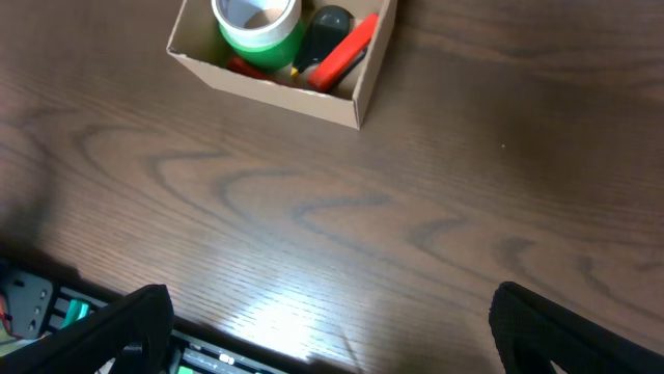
[request] Where does the white tape roll lie, in mm, relative to the point between the gripper's closed fingertips? Use camera axes x right, y down, z forward.
[reply] (-75, -172, 213)
